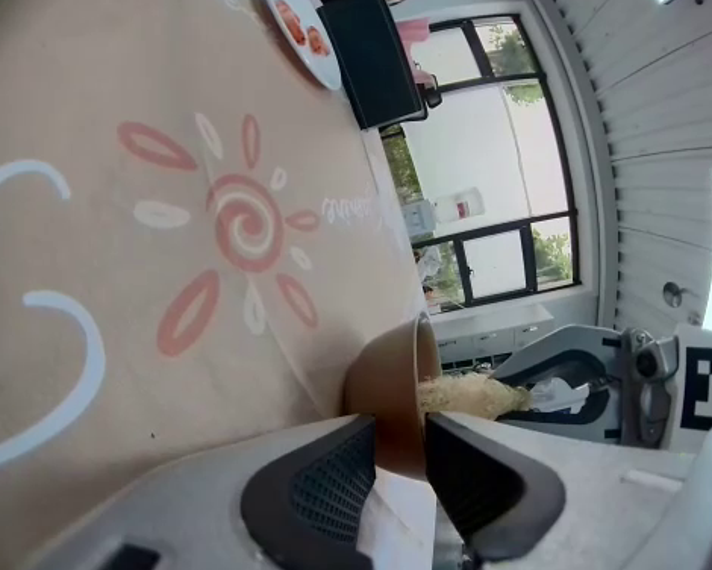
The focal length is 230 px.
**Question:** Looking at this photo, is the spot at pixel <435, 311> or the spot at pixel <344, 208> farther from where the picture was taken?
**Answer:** spot at pixel <435, 311>

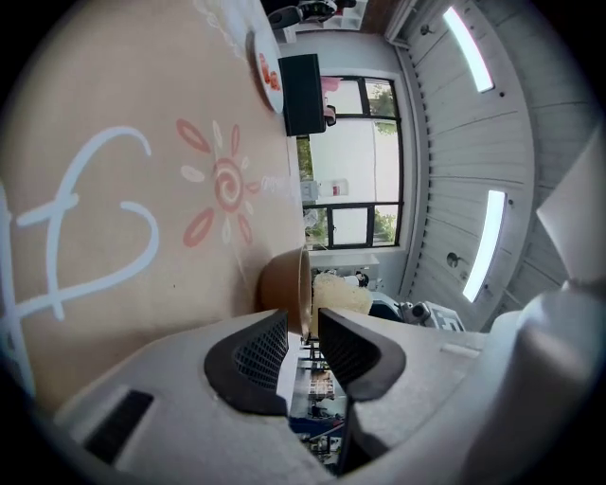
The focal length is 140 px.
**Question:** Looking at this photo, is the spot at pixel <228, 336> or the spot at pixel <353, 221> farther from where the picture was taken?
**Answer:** spot at pixel <353, 221>

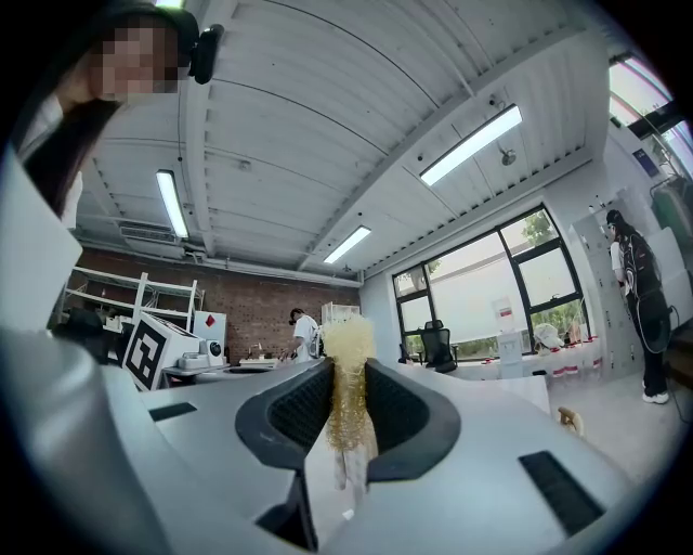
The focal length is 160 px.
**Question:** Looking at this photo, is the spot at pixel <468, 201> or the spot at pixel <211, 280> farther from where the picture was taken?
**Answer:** spot at pixel <211, 280>

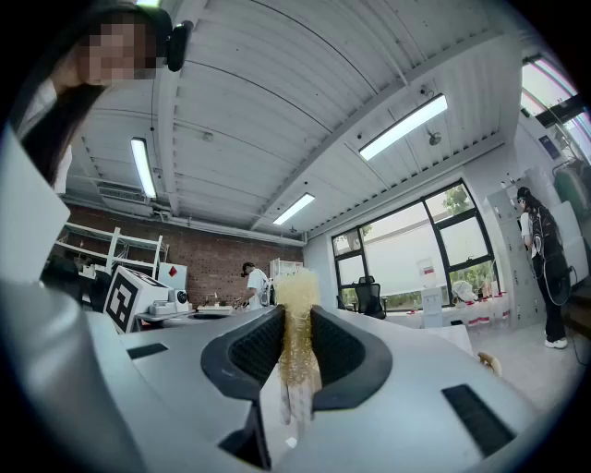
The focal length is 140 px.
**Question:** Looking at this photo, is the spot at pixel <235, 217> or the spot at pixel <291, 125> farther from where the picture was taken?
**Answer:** spot at pixel <235, 217>

